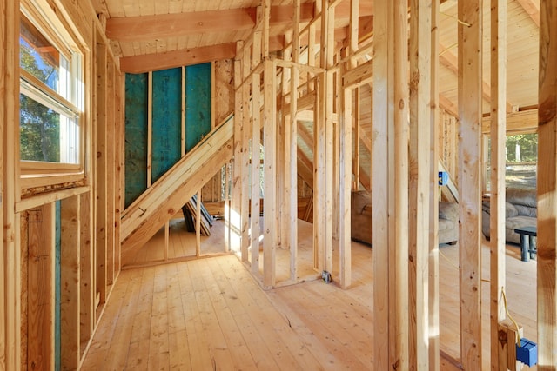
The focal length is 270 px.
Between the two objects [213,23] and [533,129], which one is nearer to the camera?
[213,23]

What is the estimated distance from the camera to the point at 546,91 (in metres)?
0.83

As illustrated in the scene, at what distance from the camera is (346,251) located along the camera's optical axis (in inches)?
116

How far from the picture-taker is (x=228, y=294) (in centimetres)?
287

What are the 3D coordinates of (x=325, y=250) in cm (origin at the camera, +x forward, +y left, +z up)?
(318, -56, -77)

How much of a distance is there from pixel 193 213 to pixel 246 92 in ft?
7.62

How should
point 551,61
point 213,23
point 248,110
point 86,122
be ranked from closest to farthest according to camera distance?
point 551,61, point 86,122, point 213,23, point 248,110

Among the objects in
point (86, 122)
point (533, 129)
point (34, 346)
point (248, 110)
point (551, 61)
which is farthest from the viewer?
point (533, 129)

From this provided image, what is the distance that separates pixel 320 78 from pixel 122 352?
3.21m

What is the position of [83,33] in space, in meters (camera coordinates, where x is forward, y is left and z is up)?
(1.86, 1.35, 1.05)

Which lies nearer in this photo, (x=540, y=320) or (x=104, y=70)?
(x=540, y=320)

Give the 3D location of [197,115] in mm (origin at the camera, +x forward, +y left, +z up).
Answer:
(3980, 1201, 1028)

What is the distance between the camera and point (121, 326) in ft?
7.45

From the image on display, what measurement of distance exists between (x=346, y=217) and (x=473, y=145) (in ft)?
4.84

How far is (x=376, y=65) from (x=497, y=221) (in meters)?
1.17

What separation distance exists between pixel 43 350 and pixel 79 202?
0.88 metres

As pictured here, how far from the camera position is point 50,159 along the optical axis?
1.66 m

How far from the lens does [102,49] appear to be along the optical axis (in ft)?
8.11

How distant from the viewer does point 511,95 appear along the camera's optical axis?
5.24m

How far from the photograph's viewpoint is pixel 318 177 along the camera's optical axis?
3131 mm

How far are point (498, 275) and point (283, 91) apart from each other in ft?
12.0

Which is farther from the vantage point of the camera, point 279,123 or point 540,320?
point 279,123

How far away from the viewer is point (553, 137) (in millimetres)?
802
